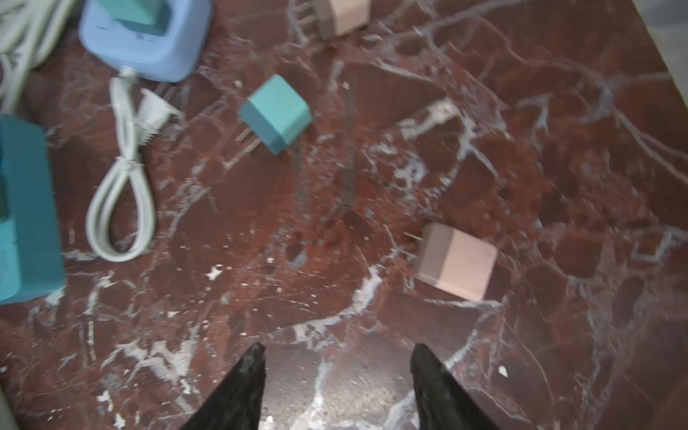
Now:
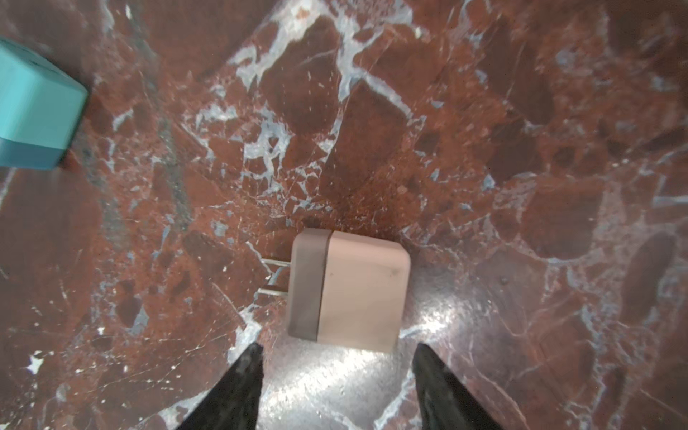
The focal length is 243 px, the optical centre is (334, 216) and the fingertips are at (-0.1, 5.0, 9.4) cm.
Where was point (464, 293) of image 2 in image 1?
[516, 286]
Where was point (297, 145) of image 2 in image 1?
[427, 177]
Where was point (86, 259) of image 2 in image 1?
[275, 212]
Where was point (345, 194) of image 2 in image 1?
[452, 211]
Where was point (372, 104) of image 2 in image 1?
[476, 166]
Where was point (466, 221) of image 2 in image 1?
[522, 242]
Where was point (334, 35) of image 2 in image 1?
[460, 125]
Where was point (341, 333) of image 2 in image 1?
[451, 282]
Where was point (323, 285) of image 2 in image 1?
[446, 252]
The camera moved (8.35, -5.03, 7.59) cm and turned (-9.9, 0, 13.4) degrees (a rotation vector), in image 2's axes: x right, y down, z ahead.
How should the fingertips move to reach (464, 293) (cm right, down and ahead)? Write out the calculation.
Match in image 1: (516, 286)
Lens distortion: small
With the camera's turn undone = (516, 286) rotated by (9.9, 0, -13.4) degrees = (519, 200)
Disparity in y = 200 - 293 = -93 px
Pixels from centre = 200 - 216 = -16 px
Depth = (focal length * move down - pixels from centre * move ahead) / disparity = (243 * (-5.03) - (-16) * 7.59) / (-93) = (-1222.29 - (-121.44)) / (-93) = -1100.85 / (-93) = 11.8 cm
Right of the camera: about 6.3 cm
Down from the camera: about 3.5 cm
From the fingertips = (right, down, depth) - fingertips = (6.3, 3.5, 11.8) - (-0.1, 5.0, 9.4) = (6.4, -1.5, 2.4) cm
Between the fingers? no
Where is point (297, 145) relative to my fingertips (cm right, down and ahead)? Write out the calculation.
Match in image 1: (427, 177)
Lens distortion: small
With the camera's turn undone = (427, 177) rotated by (9.9, 0, -13.4) degrees = (415, 111)
Disparity in x = 415 - 297 = 118 px
Pixels from centre = 415 - 334 = 81 px
Depth = (focal length * move right - pixels from centre * move ahead) / disparity = (243 * 8.35 - 81 * 7.59) / 118 = (2029.05 - 614.79) / 118 = 1414.26 / 118 = 12.0 cm
Right of the camera: about -1.8 cm
Down from the camera: about -3.3 cm
From the fingertips = (right, down, depth) - fingertips = (-1.8, -3.3, 12.0) - (-0.1, 5.0, 9.4) = (-1.7, -8.3, 2.6) cm
Between the fingers? no
